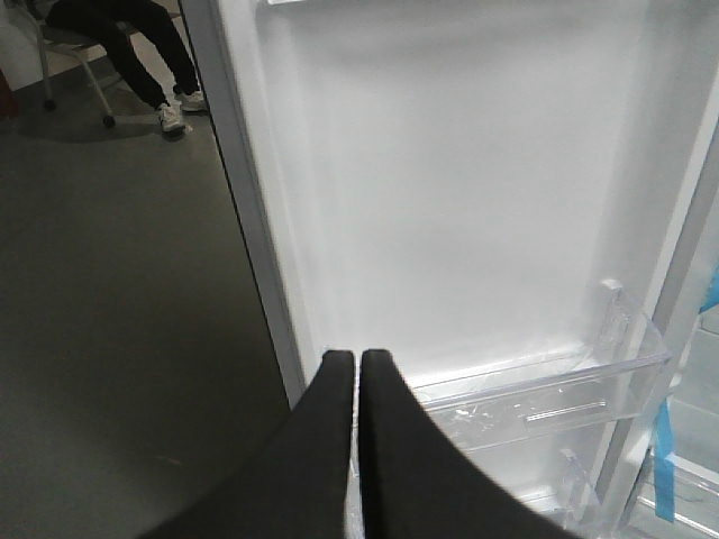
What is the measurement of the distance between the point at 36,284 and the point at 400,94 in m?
1.889

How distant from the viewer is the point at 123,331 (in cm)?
165.5

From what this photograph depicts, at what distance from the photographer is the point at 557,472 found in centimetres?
69.8

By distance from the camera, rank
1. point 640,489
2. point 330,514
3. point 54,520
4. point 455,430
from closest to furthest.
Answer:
1. point 330,514
2. point 455,430
3. point 640,489
4. point 54,520

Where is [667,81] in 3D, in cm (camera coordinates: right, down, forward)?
(22.7, -12.6, 41.2)

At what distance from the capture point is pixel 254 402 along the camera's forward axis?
1403 millimetres

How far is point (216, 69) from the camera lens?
33.8 cm

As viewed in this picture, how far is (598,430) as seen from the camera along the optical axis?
68.2cm

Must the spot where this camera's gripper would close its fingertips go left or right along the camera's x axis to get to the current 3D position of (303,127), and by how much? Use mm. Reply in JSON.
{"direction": "left", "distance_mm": 37}

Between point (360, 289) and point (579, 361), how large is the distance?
0.255 metres

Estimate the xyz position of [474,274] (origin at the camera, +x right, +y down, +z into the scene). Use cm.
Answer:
(10.2, 2.0, 49.3)

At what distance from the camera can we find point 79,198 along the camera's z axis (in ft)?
7.632

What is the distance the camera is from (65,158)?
2641 mm

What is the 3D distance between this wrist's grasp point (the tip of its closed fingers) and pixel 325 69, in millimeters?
280

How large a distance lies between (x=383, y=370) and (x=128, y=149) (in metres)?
2.801

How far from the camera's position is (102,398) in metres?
1.471

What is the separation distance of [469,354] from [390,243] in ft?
0.557

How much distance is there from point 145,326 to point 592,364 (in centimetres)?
141.2

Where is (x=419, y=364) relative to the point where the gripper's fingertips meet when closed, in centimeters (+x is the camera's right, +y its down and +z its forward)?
(5.9, 7.9, 42.2)

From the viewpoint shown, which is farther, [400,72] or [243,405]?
[243,405]

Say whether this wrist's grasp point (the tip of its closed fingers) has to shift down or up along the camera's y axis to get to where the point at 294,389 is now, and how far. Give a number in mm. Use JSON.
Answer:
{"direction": "down", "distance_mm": 92}

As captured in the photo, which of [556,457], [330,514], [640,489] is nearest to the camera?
[330,514]

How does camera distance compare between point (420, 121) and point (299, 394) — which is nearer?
point (420, 121)

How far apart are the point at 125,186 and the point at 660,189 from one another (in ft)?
7.470

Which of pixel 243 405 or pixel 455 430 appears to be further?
pixel 243 405

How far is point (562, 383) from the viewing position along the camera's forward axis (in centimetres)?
47.3

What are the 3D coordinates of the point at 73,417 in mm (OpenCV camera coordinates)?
(-731, 422, 1433)
